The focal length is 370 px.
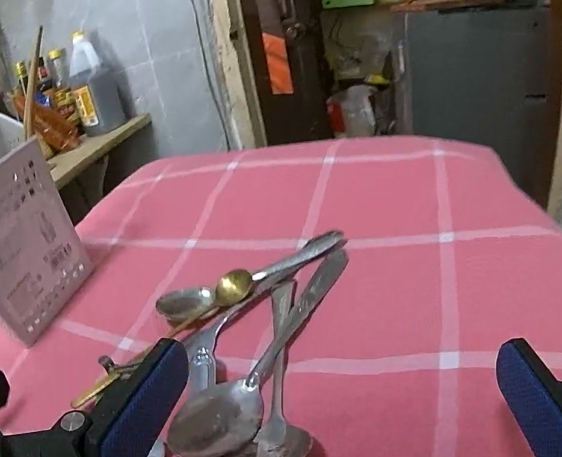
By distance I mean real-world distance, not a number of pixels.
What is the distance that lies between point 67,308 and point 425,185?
12.60 inches

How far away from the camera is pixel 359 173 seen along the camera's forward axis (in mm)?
319

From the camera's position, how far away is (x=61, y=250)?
0.285m

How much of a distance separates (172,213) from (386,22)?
175.8cm

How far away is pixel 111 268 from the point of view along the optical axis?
314mm

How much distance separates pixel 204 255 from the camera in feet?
0.967

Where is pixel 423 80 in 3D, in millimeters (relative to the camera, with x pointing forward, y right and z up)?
(927, 388, 419)

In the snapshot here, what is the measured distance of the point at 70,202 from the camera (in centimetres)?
81.0

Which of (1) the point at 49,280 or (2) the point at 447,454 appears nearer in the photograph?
(2) the point at 447,454

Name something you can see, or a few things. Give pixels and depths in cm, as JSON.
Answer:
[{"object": "pink checked cloth", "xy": [457, 264], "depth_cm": 20.9}]

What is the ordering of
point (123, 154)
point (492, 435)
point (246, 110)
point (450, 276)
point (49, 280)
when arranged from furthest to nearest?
point (123, 154) → point (246, 110) → point (49, 280) → point (450, 276) → point (492, 435)

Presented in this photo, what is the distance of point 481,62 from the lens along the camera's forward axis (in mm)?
858

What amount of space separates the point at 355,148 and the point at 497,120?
84.8cm

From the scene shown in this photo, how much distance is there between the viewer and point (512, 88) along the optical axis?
2.867 ft

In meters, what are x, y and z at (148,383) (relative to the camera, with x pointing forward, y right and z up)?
(0.087, -0.036, -0.040)

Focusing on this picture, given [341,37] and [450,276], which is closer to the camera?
[450,276]

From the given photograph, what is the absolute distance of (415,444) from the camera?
0.124 metres

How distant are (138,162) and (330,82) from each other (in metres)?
1.037
